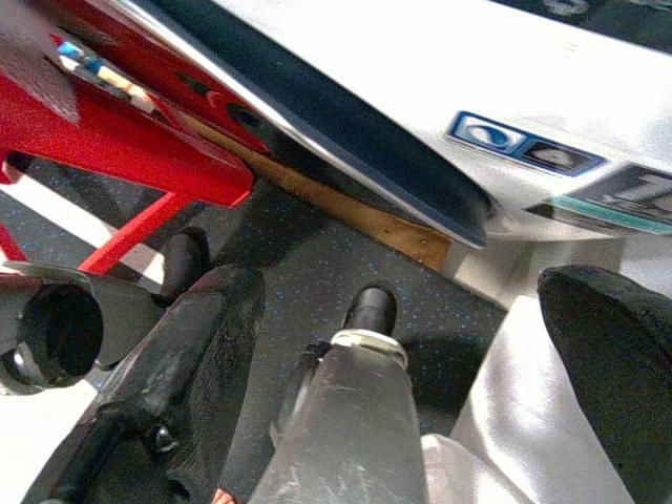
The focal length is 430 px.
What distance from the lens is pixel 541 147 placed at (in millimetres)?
138

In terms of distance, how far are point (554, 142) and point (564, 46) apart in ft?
0.147

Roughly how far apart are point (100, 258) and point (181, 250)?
13.0 cm

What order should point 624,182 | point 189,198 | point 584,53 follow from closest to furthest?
point 584,53, point 624,182, point 189,198

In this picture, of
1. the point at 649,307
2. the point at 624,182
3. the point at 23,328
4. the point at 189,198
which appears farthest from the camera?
the point at 189,198

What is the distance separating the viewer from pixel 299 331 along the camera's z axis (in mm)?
650

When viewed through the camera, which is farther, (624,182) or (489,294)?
(489,294)

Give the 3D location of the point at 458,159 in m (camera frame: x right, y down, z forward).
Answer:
(0.049, -0.036, 0.174)

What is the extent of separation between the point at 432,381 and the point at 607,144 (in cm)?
55.9

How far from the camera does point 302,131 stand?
15.4 cm

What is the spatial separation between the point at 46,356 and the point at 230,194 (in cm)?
34.0

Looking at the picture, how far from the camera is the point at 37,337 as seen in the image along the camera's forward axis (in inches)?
12.80

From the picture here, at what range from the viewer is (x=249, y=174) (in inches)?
25.65

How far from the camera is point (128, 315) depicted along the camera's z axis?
0.474 meters

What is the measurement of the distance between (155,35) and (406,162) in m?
0.105

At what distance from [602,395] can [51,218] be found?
81.2 cm

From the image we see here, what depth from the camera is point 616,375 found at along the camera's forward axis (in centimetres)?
7.4

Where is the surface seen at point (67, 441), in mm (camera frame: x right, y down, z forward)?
(-34, 24, 53)

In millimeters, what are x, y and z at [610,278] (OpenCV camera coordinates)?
(54, 6, 84)

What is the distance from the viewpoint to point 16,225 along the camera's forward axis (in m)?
0.707

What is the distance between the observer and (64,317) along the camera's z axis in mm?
348

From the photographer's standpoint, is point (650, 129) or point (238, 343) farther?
point (650, 129)
